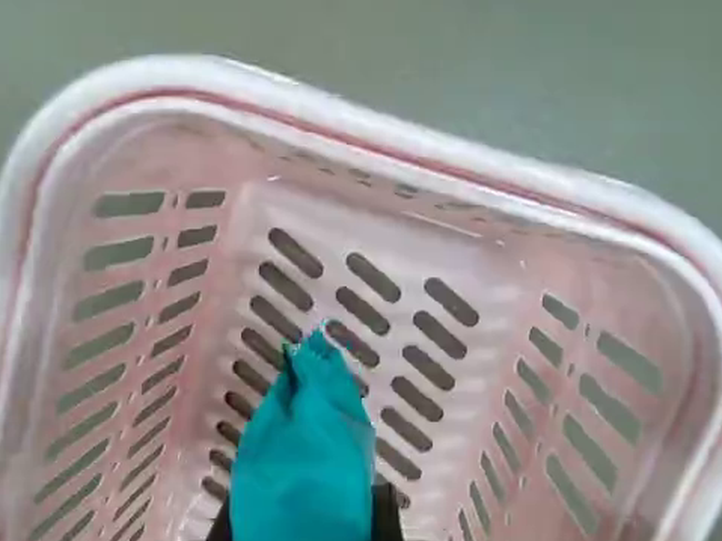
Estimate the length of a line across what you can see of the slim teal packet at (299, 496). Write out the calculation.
Physical span ≈ 3.0 cm
Edges: (231, 494), (371, 499)
Apparent span = √((371 − 231)² + (499 − 494)²) = 140 px
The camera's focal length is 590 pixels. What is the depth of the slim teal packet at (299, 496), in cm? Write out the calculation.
Depth = focal length × physical span / apparent span = 590 × 3.0 / 140 = 12.6 cm
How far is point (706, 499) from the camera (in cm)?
14.7
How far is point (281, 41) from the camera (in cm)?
27.5
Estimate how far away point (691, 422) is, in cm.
15.0
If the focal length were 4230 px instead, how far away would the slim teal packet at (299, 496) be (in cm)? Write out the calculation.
Depth = focal length × physical span / apparent span = 4230 × 3.0 / 140 = 90.6 cm
